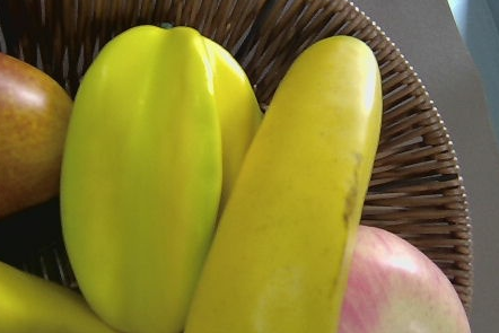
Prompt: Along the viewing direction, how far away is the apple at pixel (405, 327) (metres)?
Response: 0.146

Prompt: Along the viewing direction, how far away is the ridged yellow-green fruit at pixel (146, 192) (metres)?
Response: 0.129

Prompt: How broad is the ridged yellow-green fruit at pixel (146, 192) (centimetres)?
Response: 4.6

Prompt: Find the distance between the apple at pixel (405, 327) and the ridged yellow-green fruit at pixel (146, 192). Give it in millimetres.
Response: 84

